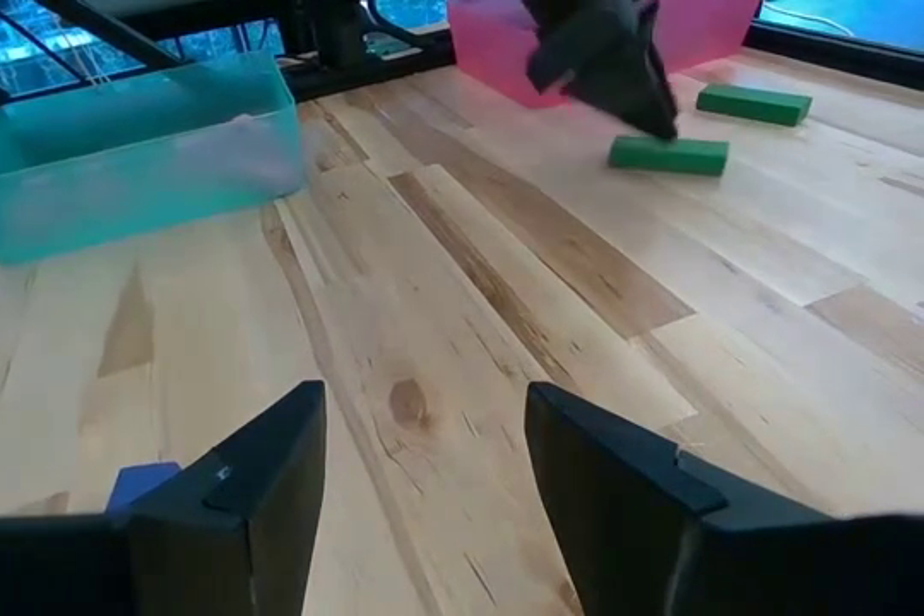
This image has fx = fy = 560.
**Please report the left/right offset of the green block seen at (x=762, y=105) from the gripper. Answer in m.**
right by 0.273 m

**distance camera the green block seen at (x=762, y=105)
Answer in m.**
about 0.420 m

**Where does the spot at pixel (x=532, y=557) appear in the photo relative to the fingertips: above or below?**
below

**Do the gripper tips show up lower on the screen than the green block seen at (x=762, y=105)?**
yes

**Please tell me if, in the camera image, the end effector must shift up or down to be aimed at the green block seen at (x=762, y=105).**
up

